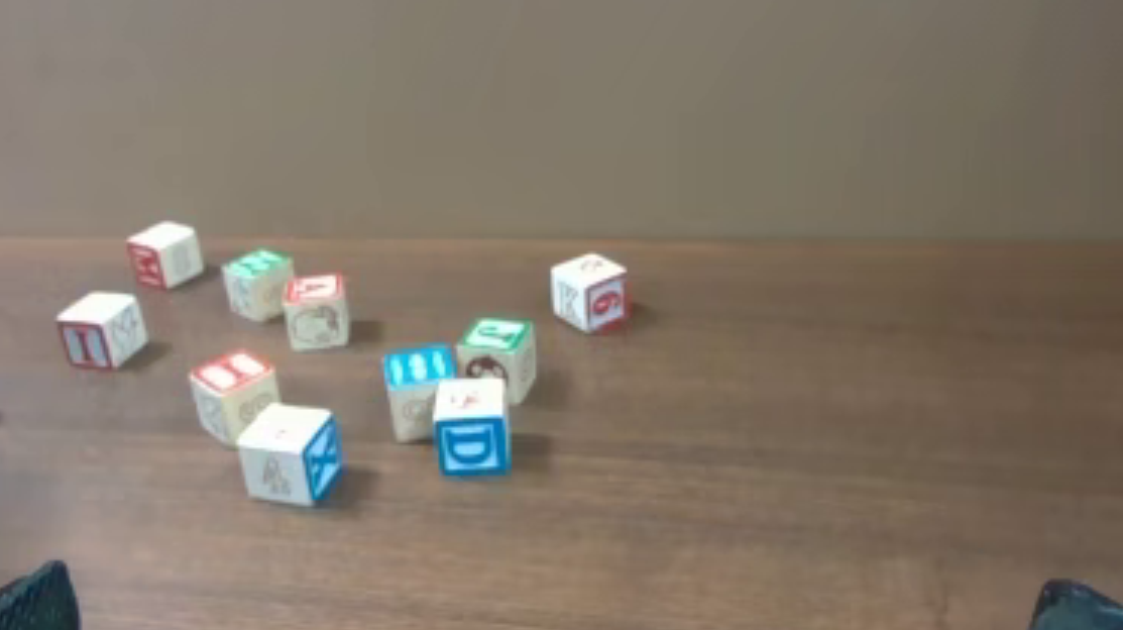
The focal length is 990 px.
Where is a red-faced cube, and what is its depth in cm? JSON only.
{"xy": [234, 386], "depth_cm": 43.7}
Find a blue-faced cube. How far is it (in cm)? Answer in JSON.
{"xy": [470, 404], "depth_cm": 41.1}
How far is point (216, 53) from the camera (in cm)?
62.9
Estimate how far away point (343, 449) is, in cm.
44.0
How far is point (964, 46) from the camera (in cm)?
55.8
